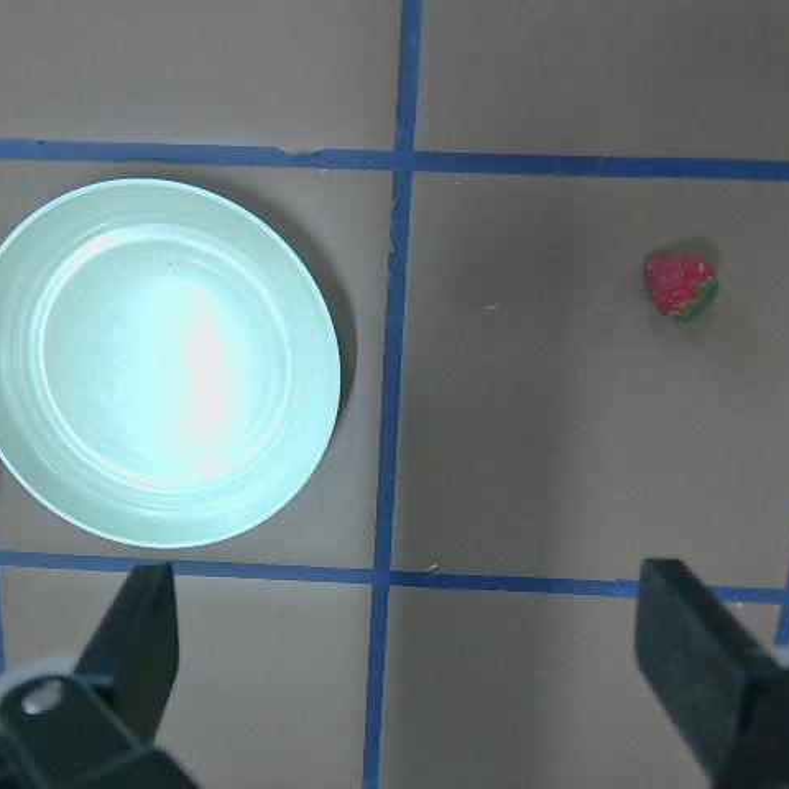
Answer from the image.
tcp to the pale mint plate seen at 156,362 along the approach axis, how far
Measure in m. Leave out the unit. 0.260
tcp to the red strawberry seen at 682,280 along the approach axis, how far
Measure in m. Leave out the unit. 0.231
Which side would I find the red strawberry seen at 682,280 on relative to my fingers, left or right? right
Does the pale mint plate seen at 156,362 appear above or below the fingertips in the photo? above
